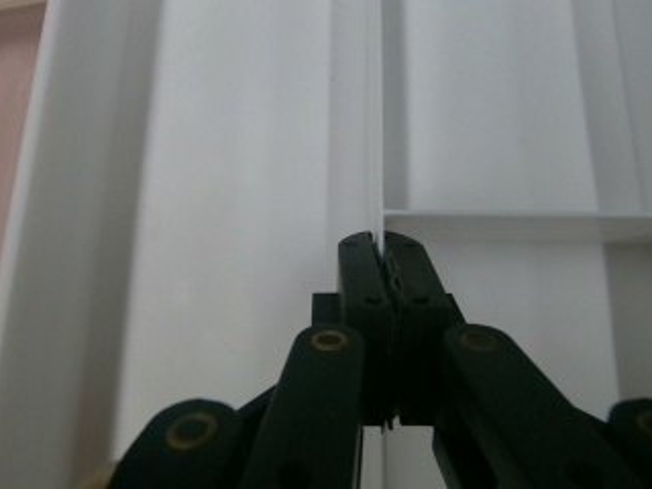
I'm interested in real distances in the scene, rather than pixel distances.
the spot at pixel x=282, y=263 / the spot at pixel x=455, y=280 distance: 0.065 m.
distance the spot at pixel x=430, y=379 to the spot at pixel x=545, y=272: 0.104 m.
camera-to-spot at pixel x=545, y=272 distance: 0.162 m.
